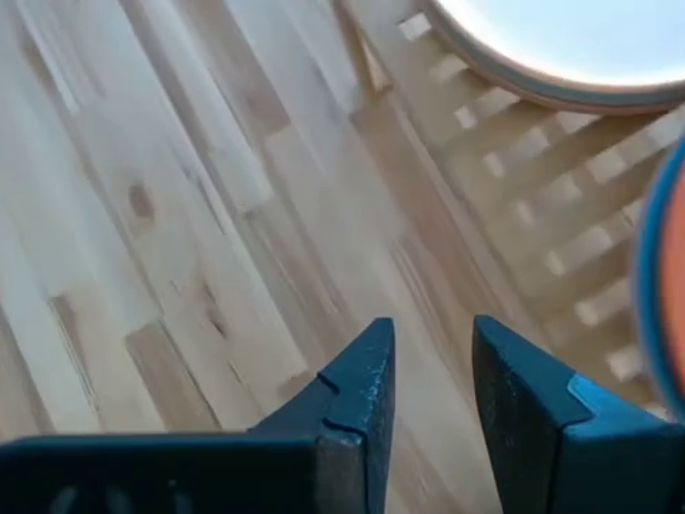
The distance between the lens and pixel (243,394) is 40 cm.
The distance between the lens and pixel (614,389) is 19 cm.
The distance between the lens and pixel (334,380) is 7 cm.
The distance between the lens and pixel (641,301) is 16 cm.
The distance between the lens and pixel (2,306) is 45 cm.
